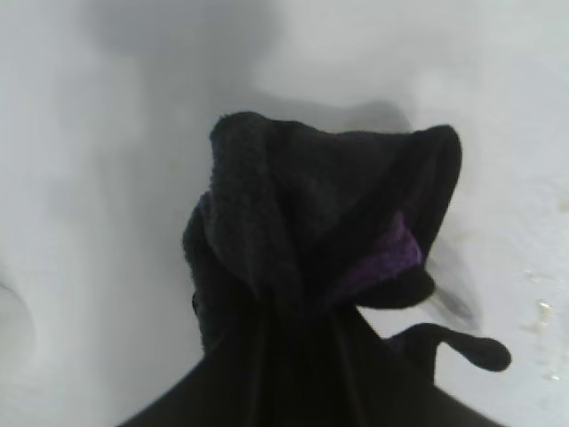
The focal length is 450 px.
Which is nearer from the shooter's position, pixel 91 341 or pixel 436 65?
pixel 436 65

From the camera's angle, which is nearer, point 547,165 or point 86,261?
point 547,165

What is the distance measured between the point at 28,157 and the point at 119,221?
6.0cm

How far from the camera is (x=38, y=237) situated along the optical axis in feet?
0.752

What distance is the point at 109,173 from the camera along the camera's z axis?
0.707 ft

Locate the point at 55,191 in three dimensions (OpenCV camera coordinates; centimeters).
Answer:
(-11.3, -0.6, 22.5)

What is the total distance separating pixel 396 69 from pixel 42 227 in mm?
183

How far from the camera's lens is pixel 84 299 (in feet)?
0.736

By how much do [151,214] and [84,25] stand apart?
3.67 inches

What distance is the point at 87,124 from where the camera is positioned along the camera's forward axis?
21.7 centimetres

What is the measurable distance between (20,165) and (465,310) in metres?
0.216

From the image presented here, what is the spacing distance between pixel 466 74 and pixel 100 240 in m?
0.175

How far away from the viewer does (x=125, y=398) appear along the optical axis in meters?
0.221

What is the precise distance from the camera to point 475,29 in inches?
6.56

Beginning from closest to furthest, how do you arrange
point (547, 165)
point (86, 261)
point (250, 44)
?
1. point (547, 165)
2. point (250, 44)
3. point (86, 261)

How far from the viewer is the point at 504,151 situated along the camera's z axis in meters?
0.167

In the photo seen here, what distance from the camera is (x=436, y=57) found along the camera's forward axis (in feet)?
0.561

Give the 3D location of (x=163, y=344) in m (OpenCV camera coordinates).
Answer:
(-0.058, 0.066, 0.213)

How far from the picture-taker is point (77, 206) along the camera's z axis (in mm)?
222

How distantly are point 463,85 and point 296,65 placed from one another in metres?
0.065

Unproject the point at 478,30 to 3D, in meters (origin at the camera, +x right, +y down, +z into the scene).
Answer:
(0.069, -0.062, 0.166)

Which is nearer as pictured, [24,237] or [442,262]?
[442,262]

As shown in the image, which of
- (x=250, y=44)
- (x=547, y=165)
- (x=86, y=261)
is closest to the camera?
(x=547, y=165)
